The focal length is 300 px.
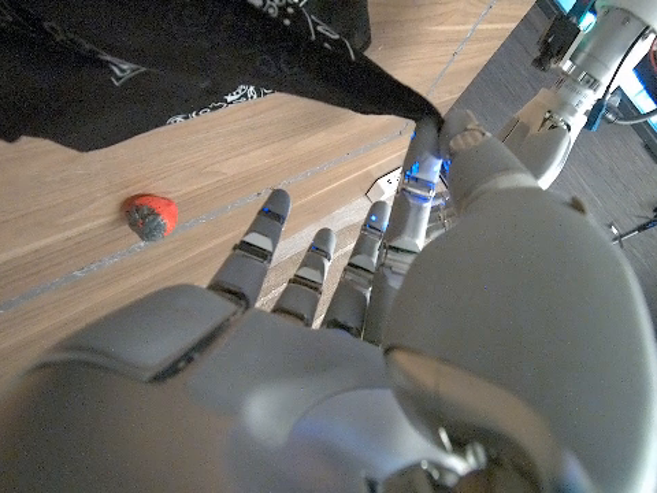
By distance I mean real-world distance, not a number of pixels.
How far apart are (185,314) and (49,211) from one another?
0.298 meters

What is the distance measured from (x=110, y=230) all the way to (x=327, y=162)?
339 mm

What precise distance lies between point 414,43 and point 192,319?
486 mm

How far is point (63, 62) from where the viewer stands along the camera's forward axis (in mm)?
202

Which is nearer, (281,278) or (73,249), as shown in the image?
(73,249)

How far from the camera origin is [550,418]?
0.038m

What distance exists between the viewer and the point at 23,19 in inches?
7.14

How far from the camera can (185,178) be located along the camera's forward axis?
363 mm

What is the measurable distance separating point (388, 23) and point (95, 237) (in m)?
0.385

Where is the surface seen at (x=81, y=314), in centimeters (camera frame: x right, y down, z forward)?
(-32.1, 8.4, 45.8)

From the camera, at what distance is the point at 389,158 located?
2.673 feet

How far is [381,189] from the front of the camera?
35.29 inches

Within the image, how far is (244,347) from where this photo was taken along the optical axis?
0.066 metres

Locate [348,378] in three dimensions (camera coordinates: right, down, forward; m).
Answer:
(0.004, 0.025, 0.061)

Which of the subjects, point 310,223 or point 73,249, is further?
point 310,223

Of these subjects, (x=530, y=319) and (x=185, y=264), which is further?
(x=185, y=264)

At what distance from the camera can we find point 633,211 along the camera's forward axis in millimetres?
1394
